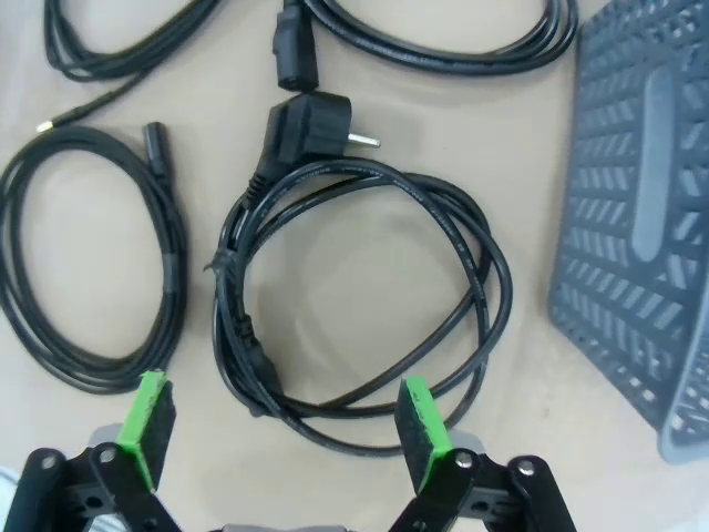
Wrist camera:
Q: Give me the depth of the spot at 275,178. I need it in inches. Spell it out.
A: seven inches
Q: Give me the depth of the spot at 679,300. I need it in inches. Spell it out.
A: four inches
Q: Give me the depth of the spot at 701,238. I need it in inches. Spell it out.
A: four inches
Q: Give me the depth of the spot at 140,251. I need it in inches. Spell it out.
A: nine inches
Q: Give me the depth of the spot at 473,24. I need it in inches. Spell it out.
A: eight inches
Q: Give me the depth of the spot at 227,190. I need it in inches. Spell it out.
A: eight inches
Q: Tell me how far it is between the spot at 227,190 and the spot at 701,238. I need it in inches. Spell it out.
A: nine inches
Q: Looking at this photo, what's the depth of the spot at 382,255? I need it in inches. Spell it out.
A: nine inches
